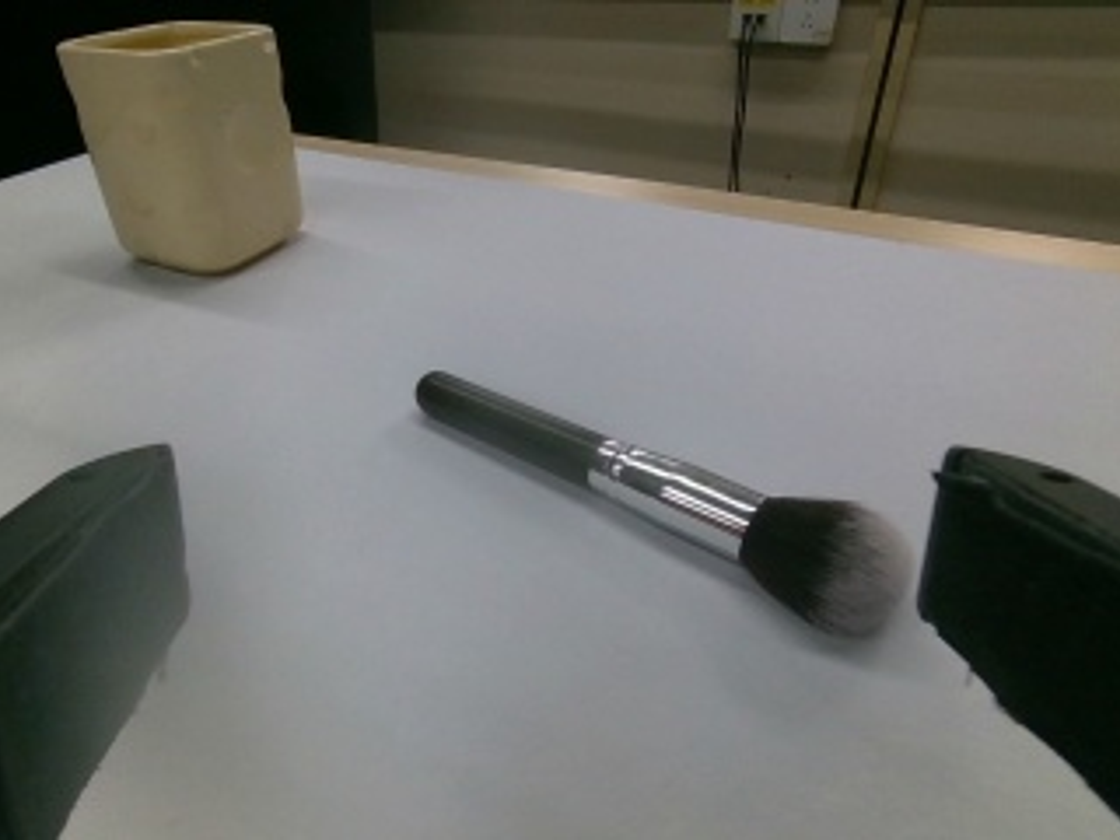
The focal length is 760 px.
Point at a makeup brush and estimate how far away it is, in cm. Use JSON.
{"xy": [824, 554], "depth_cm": 18.4}
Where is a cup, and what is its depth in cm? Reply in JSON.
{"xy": [176, 82], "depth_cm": 33.5}
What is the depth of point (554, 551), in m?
0.220
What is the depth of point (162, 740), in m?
0.176
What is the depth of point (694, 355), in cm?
30.5
